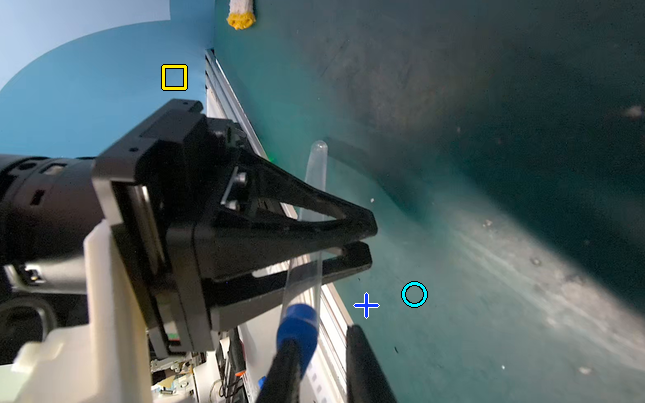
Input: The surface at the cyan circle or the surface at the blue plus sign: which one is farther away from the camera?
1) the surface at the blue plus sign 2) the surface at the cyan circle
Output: 1
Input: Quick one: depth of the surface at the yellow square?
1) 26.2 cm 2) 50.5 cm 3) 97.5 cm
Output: 2
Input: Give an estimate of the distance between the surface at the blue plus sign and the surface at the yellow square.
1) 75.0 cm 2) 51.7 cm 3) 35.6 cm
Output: 2
